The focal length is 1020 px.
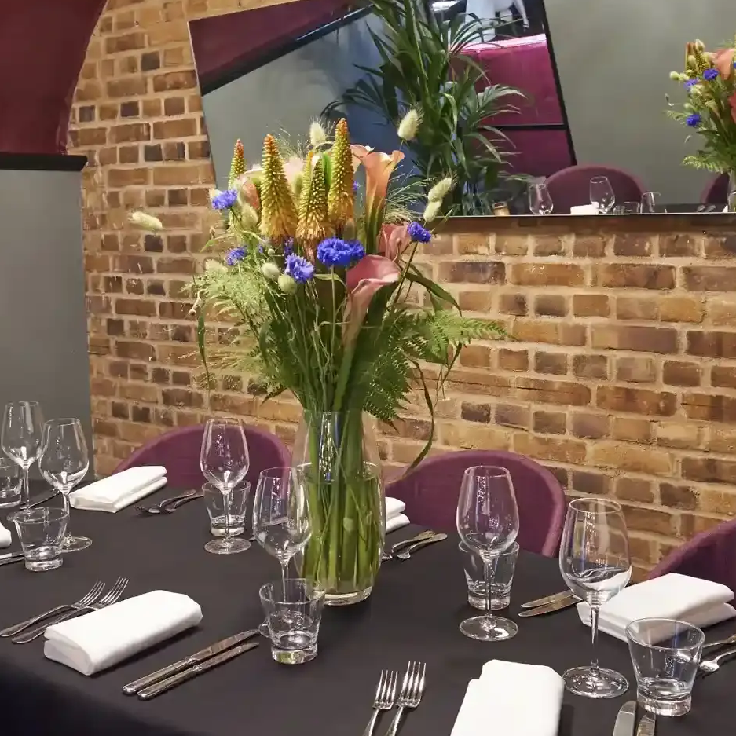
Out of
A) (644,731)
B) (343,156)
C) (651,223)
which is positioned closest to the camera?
(644,731)

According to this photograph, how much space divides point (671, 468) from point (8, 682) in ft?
5.68

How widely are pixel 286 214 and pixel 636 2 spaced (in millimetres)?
1412

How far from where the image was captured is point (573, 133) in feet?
8.55

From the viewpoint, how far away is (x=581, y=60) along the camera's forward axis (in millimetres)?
2565

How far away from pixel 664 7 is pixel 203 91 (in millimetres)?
1536

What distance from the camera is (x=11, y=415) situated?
2000mm

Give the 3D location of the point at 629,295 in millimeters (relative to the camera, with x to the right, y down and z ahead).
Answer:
(656, -181, 2570)

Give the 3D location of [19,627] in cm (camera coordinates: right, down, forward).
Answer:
(-51, 38, 147)

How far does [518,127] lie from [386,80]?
431 mm

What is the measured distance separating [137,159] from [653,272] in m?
1.95

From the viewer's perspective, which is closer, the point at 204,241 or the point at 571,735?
the point at 571,735

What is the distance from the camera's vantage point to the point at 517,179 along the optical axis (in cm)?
271

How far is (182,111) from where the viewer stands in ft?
11.3

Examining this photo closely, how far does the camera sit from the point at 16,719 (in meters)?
1.35

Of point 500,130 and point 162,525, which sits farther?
point 500,130

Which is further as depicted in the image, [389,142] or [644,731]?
[389,142]

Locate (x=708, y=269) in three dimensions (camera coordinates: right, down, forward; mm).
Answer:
(811, -234, 2447)

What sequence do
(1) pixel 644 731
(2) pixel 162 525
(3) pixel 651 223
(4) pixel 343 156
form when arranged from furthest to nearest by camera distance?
(3) pixel 651 223 > (2) pixel 162 525 > (4) pixel 343 156 > (1) pixel 644 731

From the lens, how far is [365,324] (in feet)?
4.90

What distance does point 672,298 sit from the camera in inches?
98.5

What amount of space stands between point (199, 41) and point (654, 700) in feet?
8.88

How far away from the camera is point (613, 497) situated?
2630 millimetres
